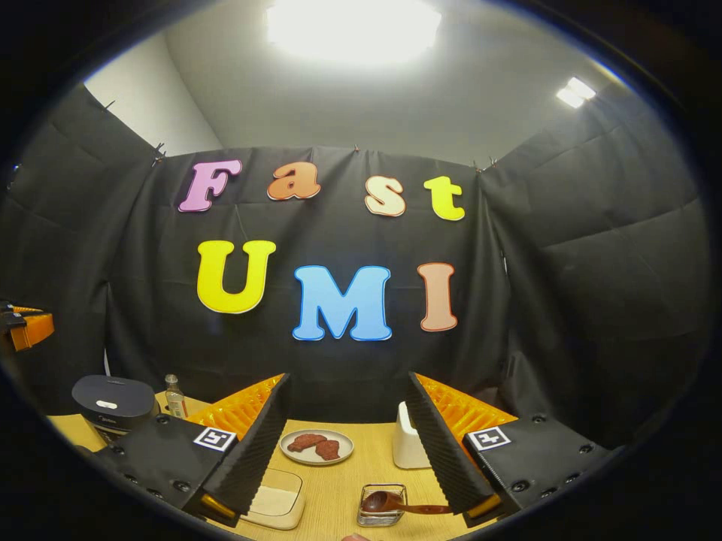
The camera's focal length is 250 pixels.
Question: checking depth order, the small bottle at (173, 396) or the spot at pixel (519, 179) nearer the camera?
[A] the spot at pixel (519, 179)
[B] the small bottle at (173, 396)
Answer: [B] the small bottle at (173, 396)

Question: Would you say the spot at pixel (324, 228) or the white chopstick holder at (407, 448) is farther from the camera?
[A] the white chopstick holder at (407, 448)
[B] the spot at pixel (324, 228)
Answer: [B] the spot at pixel (324, 228)

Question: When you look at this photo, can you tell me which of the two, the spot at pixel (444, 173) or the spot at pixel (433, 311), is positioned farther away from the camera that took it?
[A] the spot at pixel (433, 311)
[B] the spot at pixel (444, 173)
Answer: [B] the spot at pixel (444, 173)

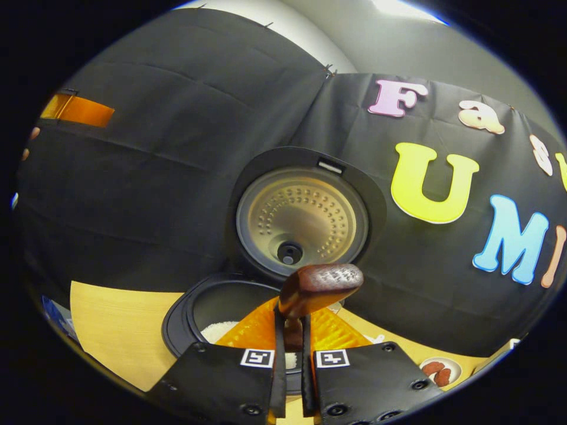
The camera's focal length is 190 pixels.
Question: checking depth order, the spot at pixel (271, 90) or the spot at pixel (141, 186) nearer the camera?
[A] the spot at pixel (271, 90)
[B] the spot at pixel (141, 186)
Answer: [B] the spot at pixel (141, 186)

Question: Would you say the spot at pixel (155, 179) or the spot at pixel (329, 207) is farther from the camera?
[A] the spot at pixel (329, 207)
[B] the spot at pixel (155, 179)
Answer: [B] the spot at pixel (155, 179)

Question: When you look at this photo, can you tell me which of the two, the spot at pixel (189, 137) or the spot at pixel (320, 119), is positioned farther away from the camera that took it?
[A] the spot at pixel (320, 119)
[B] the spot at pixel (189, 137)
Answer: [A] the spot at pixel (320, 119)

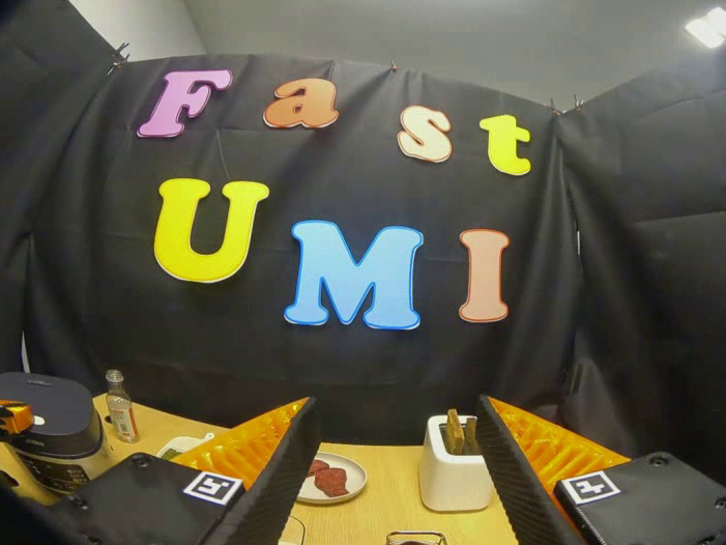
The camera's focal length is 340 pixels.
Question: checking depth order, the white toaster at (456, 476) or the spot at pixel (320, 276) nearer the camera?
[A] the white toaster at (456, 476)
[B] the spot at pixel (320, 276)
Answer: [A] the white toaster at (456, 476)

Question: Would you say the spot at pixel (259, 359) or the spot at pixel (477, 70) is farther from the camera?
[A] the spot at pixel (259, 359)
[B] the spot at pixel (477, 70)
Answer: [B] the spot at pixel (477, 70)

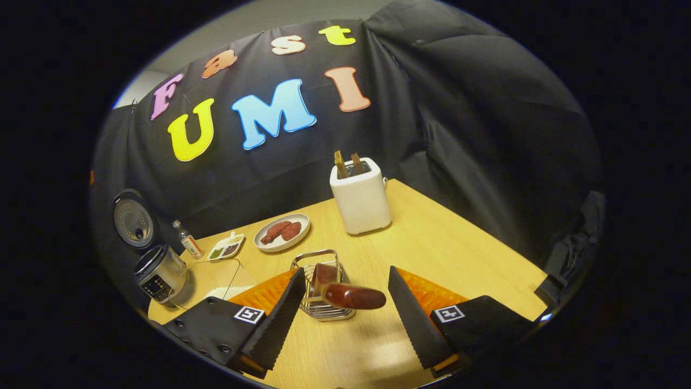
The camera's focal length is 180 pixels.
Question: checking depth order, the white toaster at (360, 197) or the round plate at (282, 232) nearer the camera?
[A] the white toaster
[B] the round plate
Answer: [A] the white toaster

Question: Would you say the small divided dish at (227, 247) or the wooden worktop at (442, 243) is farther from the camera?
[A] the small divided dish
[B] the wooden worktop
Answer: [A] the small divided dish

